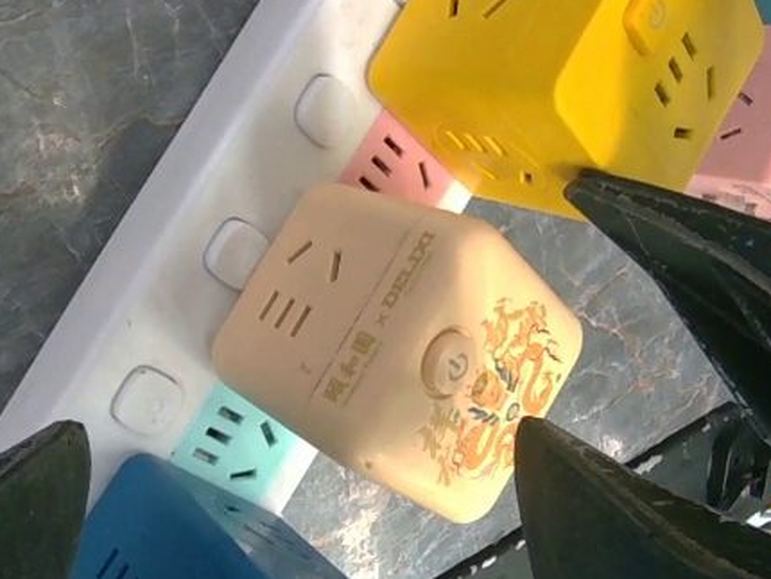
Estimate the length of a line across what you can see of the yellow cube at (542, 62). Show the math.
Physical span ≈ 9.2 cm
Edge pixels: (372, 62), (755, 62)
Span in pixels = 755 - 372 = 383 px
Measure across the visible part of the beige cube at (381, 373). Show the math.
Physical span ≈ 5.4 cm
Edge pixels: (332, 458), (472, 219)
Span in pixels = √((472 - 332)² + (458 - 219)²) = 277 px
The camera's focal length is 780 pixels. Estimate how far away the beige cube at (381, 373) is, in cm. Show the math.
Depth = focal length · physical span / span in pixels = 780 · 5.4 / 277 = 15.2 cm
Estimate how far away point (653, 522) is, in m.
0.092
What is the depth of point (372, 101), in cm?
19.8
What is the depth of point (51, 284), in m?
0.197
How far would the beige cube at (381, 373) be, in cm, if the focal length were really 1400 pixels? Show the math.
Depth = focal length · physical span / span in pixels = 1400 · 5.4 / 277 = 27.3 cm
